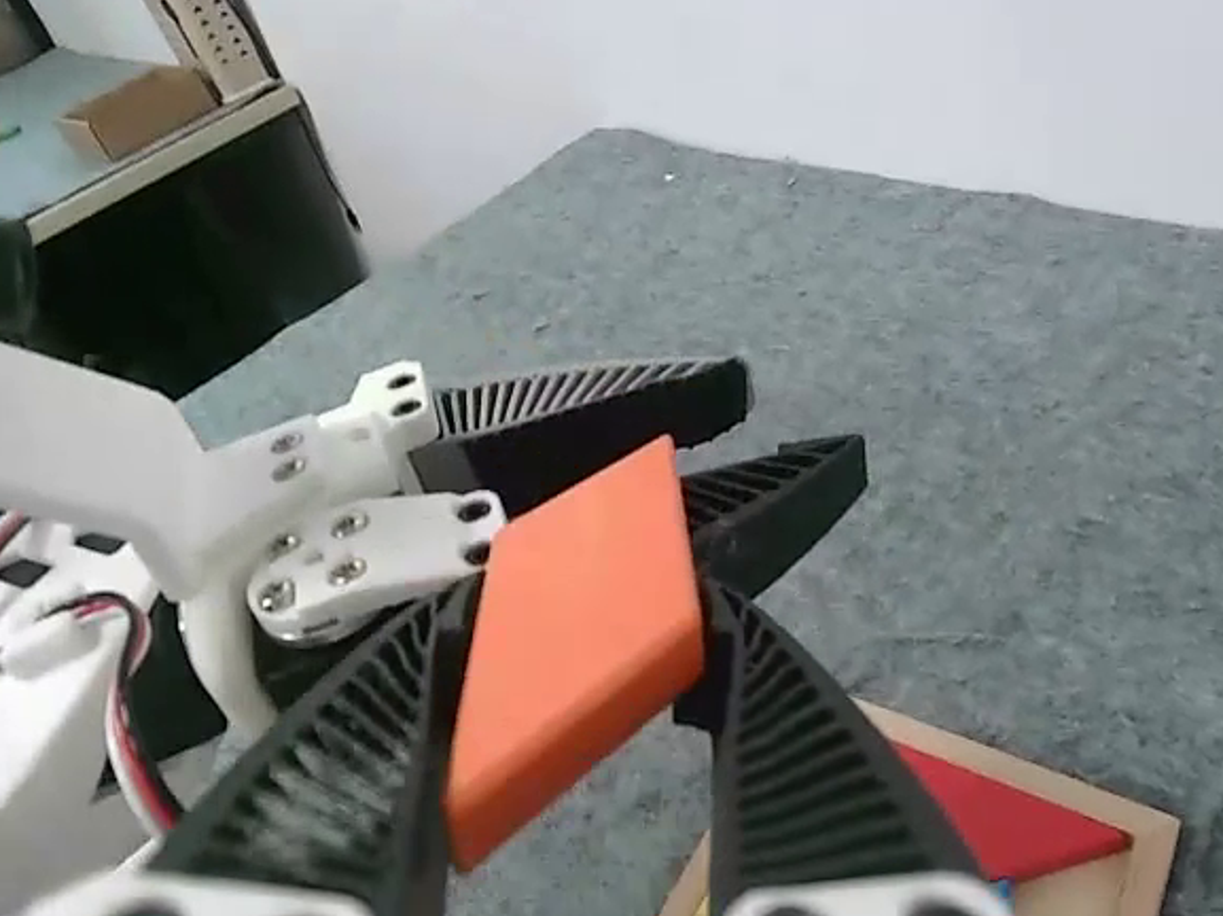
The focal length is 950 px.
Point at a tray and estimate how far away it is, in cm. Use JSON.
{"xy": [1143, 847], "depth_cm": 29.2}
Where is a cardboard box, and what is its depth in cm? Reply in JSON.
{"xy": [132, 115], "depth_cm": 131.9}
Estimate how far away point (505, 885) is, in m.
0.348
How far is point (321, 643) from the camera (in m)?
0.162
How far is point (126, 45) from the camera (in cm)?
153.6
